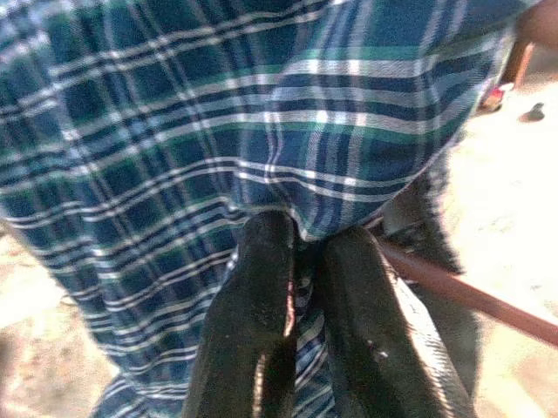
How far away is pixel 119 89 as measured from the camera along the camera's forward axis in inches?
3.83

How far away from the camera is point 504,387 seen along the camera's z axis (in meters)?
0.825

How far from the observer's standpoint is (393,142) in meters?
0.071

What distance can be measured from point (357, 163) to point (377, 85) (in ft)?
0.050

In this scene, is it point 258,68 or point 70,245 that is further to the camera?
point 70,245

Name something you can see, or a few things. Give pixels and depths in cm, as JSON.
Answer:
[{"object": "plaid cloth", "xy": [261, 131], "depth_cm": 9.1}]

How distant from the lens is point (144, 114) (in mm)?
101

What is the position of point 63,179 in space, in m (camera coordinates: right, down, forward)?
(-0.070, -0.009, 0.112)

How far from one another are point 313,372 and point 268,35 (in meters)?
0.085

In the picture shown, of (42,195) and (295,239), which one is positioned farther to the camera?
(42,195)

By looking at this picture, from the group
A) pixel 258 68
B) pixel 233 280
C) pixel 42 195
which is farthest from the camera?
pixel 42 195

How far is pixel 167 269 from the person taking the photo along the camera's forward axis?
11.7 centimetres

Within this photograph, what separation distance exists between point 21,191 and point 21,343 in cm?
116.4

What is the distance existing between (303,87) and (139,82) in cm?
4.8

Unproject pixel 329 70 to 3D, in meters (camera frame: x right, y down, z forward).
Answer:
(0.009, -0.028, 0.073)

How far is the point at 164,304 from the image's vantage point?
0.394ft

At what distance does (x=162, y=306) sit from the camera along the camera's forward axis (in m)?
0.120

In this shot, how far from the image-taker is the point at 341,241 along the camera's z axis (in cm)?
7.3
